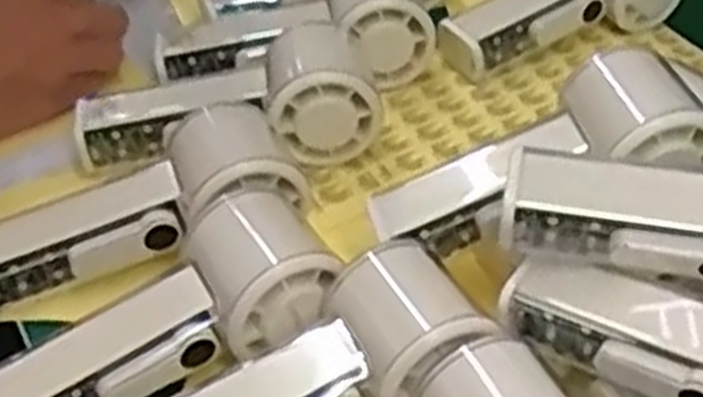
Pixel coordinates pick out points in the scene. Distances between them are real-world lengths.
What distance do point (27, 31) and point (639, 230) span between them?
1.154 feet

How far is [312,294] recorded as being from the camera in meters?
0.438

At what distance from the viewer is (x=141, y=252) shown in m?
0.496

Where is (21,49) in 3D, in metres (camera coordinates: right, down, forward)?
(-0.176, -0.079, 0.572)

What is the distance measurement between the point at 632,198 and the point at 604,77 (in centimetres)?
6.2

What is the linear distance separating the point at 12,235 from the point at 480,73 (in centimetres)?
26.6

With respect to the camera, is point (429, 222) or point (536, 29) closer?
point (429, 222)

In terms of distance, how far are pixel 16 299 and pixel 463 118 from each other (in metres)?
0.249

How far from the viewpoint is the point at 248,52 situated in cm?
57.6

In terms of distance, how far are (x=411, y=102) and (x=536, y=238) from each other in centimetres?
19.3

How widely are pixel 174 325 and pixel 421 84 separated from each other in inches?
9.07

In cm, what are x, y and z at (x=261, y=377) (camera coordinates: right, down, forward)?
(-3.5, 7.0, 42.3)

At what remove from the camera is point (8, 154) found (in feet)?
1.897

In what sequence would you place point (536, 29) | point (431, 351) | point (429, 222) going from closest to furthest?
1. point (431, 351)
2. point (429, 222)
3. point (536, 29)

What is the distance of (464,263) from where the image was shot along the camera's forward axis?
0.477 meters

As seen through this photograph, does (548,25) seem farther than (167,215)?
Yes

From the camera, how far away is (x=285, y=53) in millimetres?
567

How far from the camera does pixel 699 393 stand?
373mm

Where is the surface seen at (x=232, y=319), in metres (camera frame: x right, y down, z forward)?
(-0.048, 0.048, 0.431)

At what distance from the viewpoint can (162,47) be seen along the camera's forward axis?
0.585 m

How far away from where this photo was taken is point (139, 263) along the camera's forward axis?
1.630 feet

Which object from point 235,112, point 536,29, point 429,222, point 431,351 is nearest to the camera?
point 431,351

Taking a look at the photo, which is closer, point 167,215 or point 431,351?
point 431,351
